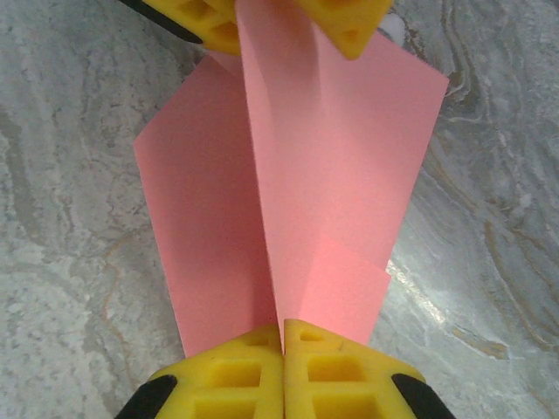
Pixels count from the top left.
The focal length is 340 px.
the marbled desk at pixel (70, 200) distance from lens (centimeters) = 10.5
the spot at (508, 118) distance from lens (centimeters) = 16.9
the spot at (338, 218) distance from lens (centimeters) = 12.3
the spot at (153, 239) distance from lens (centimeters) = 10.7
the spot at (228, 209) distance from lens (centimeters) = 11.4
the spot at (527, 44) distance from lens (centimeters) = 19.4
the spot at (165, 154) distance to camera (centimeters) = 11.6
